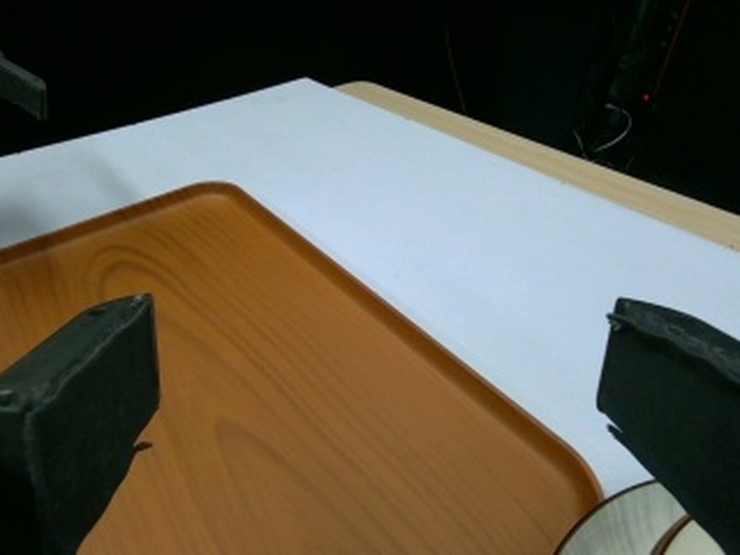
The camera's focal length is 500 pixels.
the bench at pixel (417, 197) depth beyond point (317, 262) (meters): 0.09
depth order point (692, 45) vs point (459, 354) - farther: point (692, 45)
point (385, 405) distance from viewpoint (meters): 0.26
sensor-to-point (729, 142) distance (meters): 1.43
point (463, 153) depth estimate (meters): 0.50
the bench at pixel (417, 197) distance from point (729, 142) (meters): 1.39
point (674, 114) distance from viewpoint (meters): 1.56
